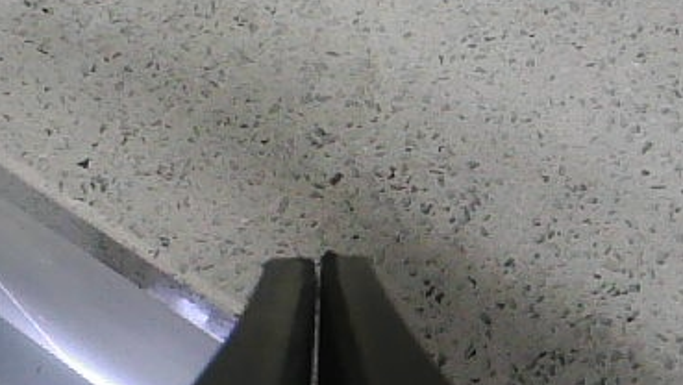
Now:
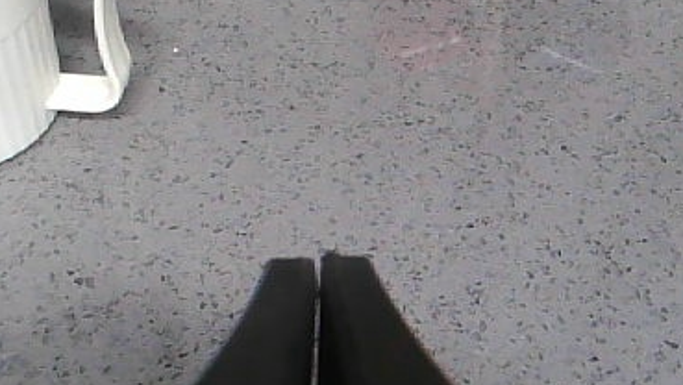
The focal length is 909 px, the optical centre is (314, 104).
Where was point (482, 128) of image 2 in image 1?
out of view
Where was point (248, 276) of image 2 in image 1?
out of view
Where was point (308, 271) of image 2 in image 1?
on the gripper
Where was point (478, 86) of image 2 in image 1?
out of view
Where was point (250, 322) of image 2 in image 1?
on the gripper
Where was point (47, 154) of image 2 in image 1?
out of view
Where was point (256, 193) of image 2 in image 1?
out of view
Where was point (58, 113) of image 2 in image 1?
out of view
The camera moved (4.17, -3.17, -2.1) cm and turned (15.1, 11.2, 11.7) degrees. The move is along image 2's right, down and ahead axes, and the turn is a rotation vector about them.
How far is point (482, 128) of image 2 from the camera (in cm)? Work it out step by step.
Same point in image 1: out of view, so can't triangulate
Depth by eye ≈ 35.7 cm
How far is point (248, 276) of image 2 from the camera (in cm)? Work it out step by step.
Same point in image 1: out of view, so can't triangulate
Depth by eye ≈ 30.3 cm
